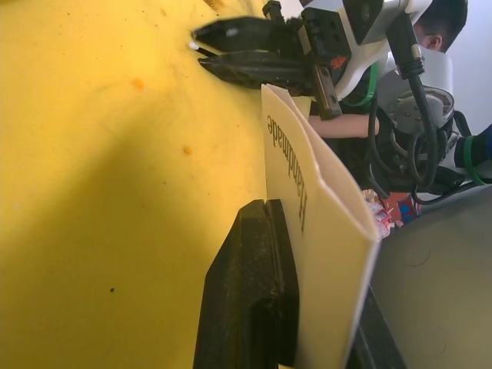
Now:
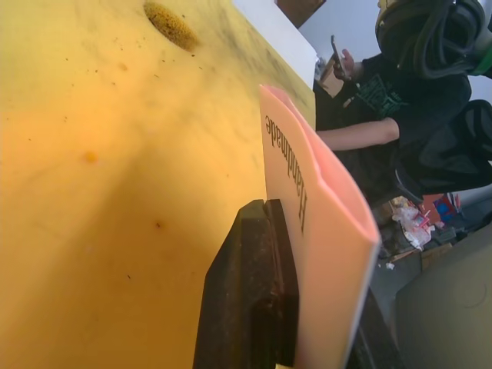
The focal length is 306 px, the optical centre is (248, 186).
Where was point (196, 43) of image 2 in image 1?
[221, 4]
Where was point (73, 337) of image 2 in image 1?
[126, 214]
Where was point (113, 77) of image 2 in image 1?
[155, 20]
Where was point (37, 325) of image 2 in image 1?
[104, 198]
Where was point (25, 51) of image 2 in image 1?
out of view
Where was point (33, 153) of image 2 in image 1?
[99, 69]
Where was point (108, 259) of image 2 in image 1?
[149, 166]
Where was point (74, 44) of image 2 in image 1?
out of view
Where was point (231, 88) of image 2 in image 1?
hidden
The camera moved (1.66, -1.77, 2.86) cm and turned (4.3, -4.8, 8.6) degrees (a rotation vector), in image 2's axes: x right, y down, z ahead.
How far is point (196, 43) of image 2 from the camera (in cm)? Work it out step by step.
Same point in image 1: (221, 4)
Lens distortion: small
With the camera's turn undone = (221, 4) rotated by (-4.3, 4.8, -8.6) degrees = (223, 39)
Shift in x = 223 - 196 = 27 px
Pixels from centre = 223 - 248 = -25 px
Depth = (focal length · move right - pixels from centre · move ahead) / shift = (306 · 1.66 - (-25) · 2.86) / 27 = (507.96 - (-71.5)) / 27 = 579.46 / 27 = 21.5 cm
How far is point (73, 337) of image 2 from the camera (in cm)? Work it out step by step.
Same point in image 1: (126, 214)
Lens distortion: small
With the camera's turn undone = (126, 214) rotated by (-4.3, 4.8, -8.6) degrees = (161, 252)
Shift in x = 161 - 73 = 88 px
Pixels from centre = 161 - 248 = -87 px
Depth = (focal length · move right - pixels from centre · move ahead) / shift = (306 · 1.66 - (-87) · 2.86) / 88 = (507.96 - (-248.82)) / 88 = 756.78 / 88 = 8.6 cm
